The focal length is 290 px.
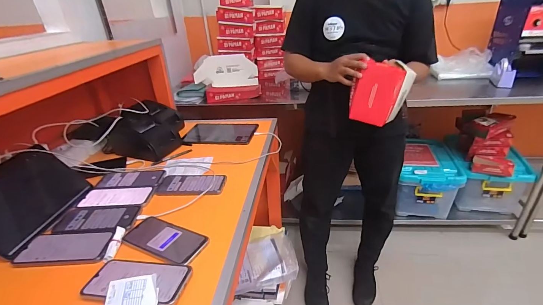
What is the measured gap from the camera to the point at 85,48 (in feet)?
3.422

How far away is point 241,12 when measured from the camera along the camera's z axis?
4.753 ft

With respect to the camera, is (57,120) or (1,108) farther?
(57,120)

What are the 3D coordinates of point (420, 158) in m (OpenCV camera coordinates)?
(0.861, 0.038, 1.650)

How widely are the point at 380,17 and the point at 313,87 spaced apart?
33.9 cm

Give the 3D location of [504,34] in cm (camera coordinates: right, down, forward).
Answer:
(119.2, -60.0, 146.7)

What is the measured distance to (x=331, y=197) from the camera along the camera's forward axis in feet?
4.114

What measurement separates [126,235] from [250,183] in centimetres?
29.9

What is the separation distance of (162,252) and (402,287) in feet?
4.068

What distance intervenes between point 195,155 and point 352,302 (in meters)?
1.028

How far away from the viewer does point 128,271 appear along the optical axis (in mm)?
513

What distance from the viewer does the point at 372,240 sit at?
1362 mm

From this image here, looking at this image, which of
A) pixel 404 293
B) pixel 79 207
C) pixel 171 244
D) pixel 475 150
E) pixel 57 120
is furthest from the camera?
pixel 475 150

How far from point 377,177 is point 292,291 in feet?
2.215

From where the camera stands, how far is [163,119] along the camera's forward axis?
39.95 inches

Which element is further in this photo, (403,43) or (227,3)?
(227,3)

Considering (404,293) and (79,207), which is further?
(404,293)

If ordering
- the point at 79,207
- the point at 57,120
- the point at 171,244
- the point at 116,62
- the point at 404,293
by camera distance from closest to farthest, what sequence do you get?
the point at 171,244 → the point at 79,207 → the point at 116,62 → the point at 57,120 → the point at 404,293

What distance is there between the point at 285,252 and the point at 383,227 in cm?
47.8

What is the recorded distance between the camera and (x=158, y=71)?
1.077 m

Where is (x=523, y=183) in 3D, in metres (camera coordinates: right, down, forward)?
(1.308, 0.159, 1.454)

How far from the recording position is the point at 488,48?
1.564 metres

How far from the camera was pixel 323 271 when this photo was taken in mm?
1384
